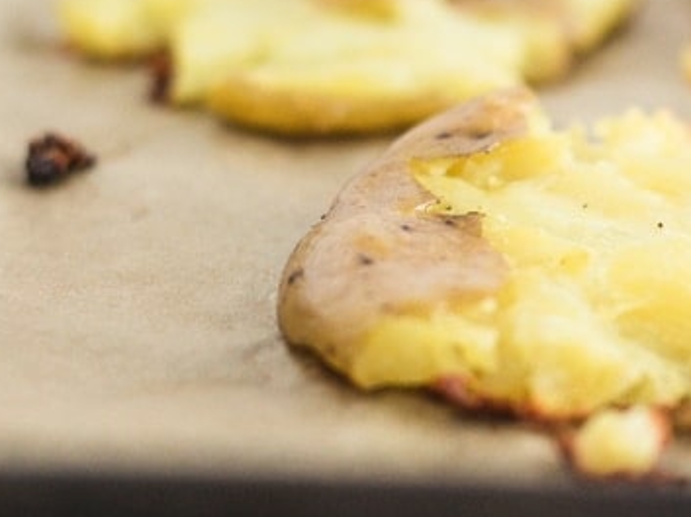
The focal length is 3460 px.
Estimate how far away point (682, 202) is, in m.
0.436
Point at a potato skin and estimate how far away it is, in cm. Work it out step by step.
Location: (396, 237)
Endpoints: (298, 345), (527, 91)
Apparent span = √((527 - 298)² + (345 - 91)²) = 342 px
Real span ≈ 4.1 cm
Depth = focal length × real span / apparent span = 3460 × 4.1 / 342 = 41.5 cm
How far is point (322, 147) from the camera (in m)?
0.473
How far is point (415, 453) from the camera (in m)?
0.389
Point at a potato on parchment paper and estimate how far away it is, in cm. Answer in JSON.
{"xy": [590, 279], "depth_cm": 41.4}
